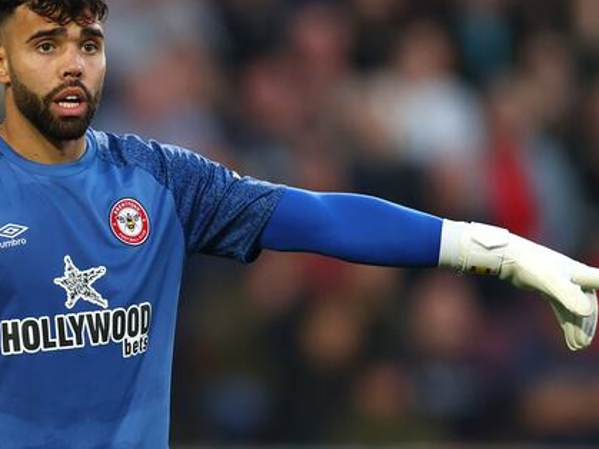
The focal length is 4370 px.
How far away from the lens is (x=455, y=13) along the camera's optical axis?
95.4ft

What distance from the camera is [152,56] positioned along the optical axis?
2572 cm

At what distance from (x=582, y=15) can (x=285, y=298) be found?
8138 mm

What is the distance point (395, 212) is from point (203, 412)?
37.4 feet

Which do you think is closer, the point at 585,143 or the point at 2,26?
the point at 2,26

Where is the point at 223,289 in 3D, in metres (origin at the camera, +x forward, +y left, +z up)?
(22.95, 0.40, -0.34)

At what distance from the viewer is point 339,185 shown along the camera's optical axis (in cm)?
2483

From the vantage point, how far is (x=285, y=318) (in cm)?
2253

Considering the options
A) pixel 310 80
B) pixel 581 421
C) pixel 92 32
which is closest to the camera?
pixel 92 32

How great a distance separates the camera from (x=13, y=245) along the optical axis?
33.5ft

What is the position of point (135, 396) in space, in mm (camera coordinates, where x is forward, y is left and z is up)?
(10451, 394, -413)

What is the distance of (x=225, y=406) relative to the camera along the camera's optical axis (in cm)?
2214

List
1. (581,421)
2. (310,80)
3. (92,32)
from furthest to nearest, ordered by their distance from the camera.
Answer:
(310,80) → (581,421) → (92,32)

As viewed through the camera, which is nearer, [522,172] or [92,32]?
[92,32]

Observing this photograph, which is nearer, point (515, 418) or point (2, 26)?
point (2, 26)

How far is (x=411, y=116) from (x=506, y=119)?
0.65 metres

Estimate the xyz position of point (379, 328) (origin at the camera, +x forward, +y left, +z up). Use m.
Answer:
(23.01, -0.42, -0.55)

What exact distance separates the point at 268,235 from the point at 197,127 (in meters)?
14.6

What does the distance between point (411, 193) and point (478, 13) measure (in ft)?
13.9

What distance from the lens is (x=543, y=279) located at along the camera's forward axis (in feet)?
34.9

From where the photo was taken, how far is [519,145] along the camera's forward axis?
89.4 feet

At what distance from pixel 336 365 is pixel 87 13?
39.7 feet

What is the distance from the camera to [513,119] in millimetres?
27512
